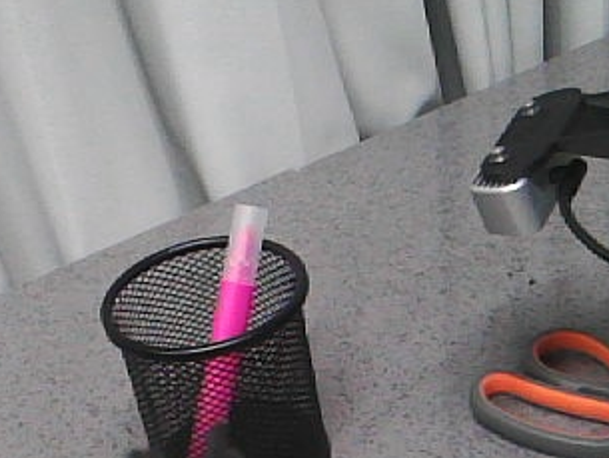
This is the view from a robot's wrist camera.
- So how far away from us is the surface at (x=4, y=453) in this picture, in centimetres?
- The camera sees the surface at (x=4, y=453) at a depth of 48 cm.
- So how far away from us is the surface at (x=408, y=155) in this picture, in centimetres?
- The camera sees the surface at (x=408, y=155) at a depth of 71 cm.
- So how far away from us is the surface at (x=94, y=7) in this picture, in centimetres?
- The camera sees the surface at (x=94, y=7) at a depth of 60 cm.
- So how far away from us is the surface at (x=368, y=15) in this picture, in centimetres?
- The camera sees the surface at (x=368, y=15) at a depth of 75 cm.
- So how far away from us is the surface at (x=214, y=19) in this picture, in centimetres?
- The camera sees the surface at (x=214, y=19) at a depth of 64 cm.
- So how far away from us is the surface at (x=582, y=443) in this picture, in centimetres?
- The camera sees the surface at (x=582, y=443) at a depth of 43 cm.
